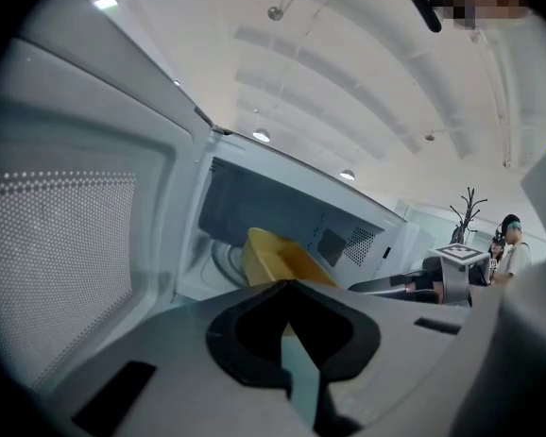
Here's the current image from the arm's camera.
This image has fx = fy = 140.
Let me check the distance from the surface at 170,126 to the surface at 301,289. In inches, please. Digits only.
5.7

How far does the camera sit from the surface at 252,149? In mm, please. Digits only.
149

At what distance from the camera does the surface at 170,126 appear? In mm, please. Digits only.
77

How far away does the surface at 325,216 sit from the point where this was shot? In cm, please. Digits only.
41.7

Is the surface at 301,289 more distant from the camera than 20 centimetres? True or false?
false

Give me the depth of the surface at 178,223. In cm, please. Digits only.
14.1

